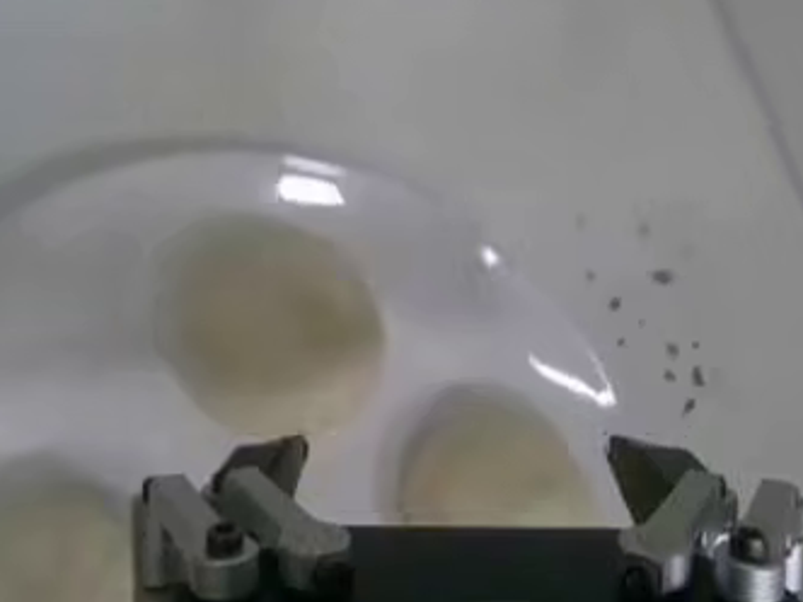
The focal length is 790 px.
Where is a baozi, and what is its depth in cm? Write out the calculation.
Pixel: (269, 317)
Edges: (160, 299), (381, 359)
Size in the image = √((381 - 160)² + (359 - 299)²) = 229 px
Actual size ≈ 8.9 cm
Distance from the camera = focal length × actual size / size in the image = 790 × 8.9 / 229 = 30.7 cm
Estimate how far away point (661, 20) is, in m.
0.476
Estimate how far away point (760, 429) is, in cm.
40.2
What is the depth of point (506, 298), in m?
0.347
